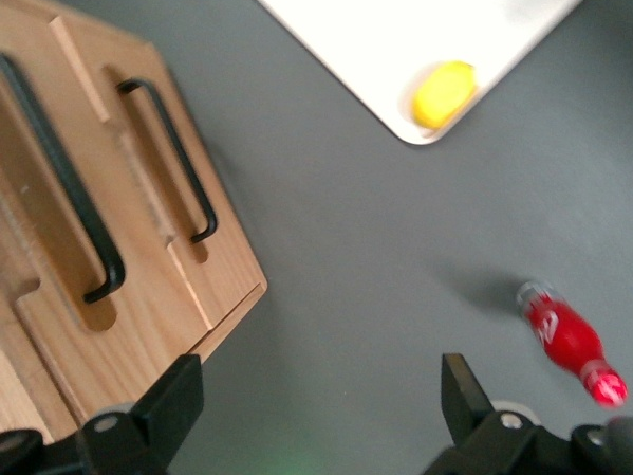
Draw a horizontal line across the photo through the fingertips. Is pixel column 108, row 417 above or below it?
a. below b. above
a. below
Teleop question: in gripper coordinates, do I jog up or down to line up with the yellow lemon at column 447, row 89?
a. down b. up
b. up
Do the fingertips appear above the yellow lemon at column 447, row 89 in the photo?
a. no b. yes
a. no
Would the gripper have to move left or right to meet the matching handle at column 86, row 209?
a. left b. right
a. left
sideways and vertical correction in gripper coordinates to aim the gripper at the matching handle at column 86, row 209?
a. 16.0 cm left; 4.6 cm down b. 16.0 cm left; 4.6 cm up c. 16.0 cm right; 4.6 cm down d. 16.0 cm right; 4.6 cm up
b. 16.0 cm left; 4.6 cm up
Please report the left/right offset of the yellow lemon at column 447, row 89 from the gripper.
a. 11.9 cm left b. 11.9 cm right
b. 11.9 cm right
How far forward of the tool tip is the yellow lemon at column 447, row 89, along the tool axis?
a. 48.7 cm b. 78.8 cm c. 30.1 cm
c. 30.1 cm
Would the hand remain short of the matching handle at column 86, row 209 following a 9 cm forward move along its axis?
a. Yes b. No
a. Yes
